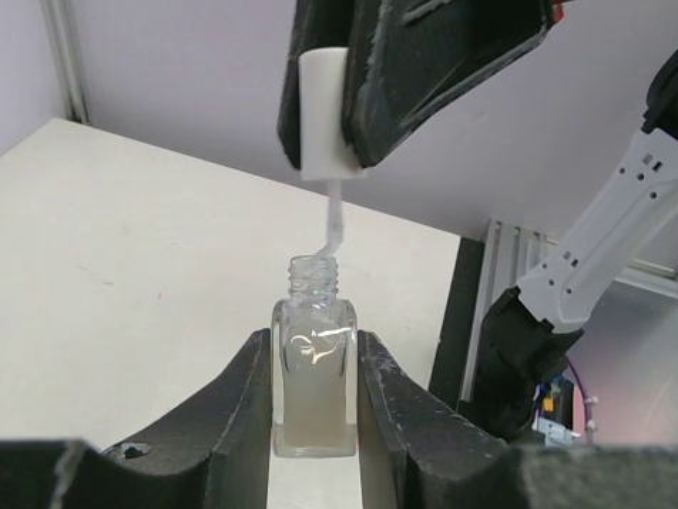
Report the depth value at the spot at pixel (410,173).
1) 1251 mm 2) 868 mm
2
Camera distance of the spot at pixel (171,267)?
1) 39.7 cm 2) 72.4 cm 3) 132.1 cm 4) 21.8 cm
2
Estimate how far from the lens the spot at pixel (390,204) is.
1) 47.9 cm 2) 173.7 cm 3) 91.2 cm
3
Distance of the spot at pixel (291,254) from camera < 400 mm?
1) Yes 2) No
2
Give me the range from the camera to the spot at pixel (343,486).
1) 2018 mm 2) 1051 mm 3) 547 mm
3
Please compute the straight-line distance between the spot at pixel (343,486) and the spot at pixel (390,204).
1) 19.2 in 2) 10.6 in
1
